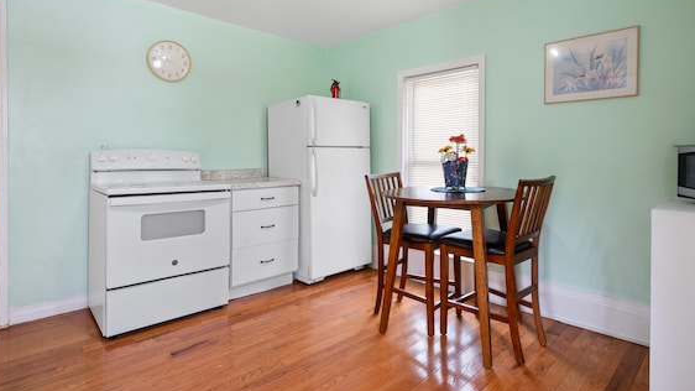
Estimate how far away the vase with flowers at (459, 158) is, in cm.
254.7
